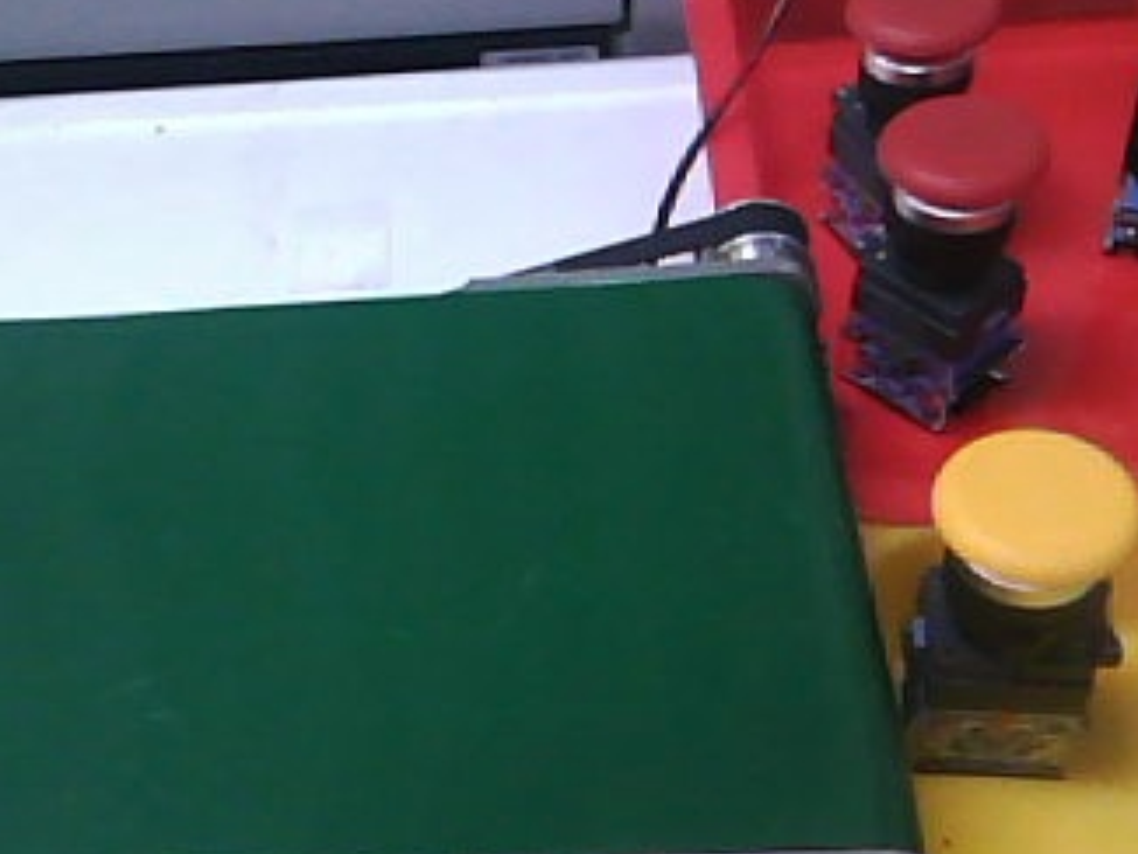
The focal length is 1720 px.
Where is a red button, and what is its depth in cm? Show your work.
Position in the image: (919, 12)
Edges: (845, 14), (999, 14)
Size in pixels = 999 − 845 = 154 px
Physical size ≈ 3.7 cm
Depth = focal length × physical size / size in pixels = 1720 × 3.7 / 154 = 41.3 cm
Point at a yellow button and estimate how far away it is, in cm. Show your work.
Position in the image: (1038, 505)
Edges: (974, 445), (1106, 577)
Size in pixels = √((1106 − 974)² + (577 − 445)²) = 187 px
Physical size ≈ 3.5 cm
Depth = focal length × physical size / size in pixels = 1720 × 3.5 / 187 = 32.2 cm
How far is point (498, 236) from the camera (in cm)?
51.1
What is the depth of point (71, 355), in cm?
38.8
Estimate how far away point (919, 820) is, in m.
0.29
